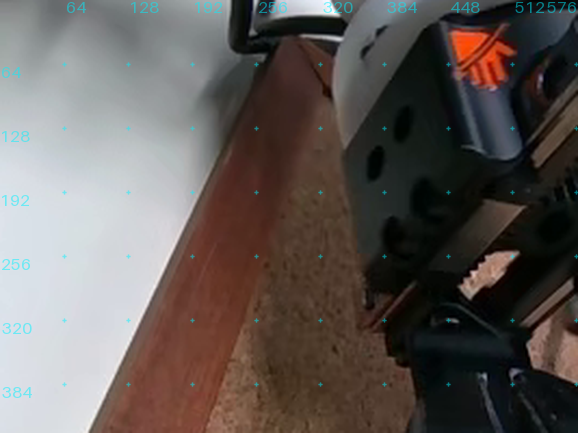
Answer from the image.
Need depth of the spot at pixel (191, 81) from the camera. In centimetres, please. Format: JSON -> {"answer_cm": 23.3}
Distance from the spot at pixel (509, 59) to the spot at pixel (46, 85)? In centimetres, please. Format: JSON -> {"answer_cm": 11.4}
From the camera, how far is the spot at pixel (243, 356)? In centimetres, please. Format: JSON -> {"answer_cm": 17.1}
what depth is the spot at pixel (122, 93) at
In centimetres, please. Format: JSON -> {"answer_cm": 21.6}
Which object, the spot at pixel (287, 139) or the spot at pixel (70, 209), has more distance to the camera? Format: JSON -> {"answer": "spot at pixel (287, 139)"}
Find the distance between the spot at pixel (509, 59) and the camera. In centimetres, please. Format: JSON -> {"answer_cm": 13.0}
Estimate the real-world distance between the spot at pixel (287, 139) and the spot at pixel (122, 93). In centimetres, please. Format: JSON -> {"answer_cm": 4.1}
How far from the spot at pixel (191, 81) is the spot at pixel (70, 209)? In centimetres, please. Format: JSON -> {"answer_cm": 6.3}
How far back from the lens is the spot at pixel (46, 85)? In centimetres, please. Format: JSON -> {"answer_cm": 20.4}
